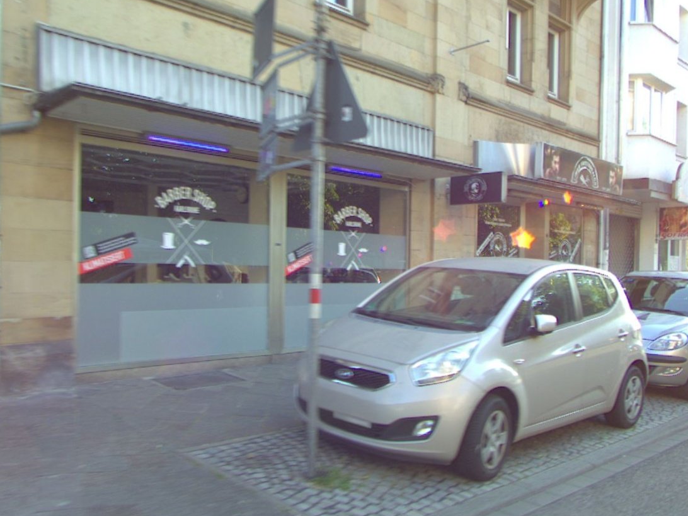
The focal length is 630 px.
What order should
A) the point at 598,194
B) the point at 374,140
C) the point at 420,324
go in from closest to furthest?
the point at 420,324, the point at 374,140, the point at 598,194

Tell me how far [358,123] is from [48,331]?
4186 mm

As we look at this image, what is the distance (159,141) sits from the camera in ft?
24.2

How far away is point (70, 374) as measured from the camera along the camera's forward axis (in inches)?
254

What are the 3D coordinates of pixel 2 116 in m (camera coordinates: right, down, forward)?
(-3.49, -1.39, 6.03)

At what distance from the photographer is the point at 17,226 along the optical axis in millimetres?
6146

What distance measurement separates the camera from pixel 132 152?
325 inches

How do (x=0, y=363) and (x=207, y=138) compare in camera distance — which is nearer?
(x=0, y=363)

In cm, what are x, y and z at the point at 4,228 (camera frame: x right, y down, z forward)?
(-348, -30, 605)

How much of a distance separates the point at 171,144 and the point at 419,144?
4807 millimetres

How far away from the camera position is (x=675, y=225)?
1904 centimetres

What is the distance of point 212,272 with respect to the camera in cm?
1341

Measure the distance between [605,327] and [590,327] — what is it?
284mm

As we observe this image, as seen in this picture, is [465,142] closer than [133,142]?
No

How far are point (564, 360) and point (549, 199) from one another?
32.0 feet

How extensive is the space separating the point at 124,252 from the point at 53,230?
888 millimetres

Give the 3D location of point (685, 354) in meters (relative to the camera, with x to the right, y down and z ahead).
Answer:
(3.96, 1.10, 7.89)

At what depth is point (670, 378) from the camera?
7.94 m

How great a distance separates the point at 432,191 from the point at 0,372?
304 inches

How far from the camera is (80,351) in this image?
6.62 metres

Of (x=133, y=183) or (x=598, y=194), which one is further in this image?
(x=598, y=194)

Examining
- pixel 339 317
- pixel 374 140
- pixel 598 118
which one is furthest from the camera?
pixel 598 118

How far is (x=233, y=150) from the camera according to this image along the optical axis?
324 inches
